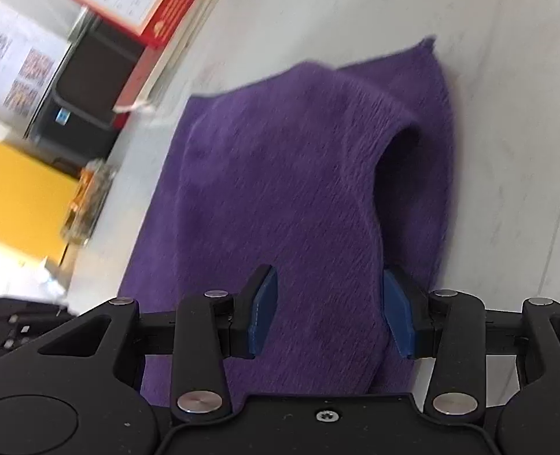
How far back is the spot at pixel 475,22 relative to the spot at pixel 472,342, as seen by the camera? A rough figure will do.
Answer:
~0.11 m
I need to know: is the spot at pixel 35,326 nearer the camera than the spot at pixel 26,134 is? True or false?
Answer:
true
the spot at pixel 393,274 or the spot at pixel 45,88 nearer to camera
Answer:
the spot at pixel 393,274
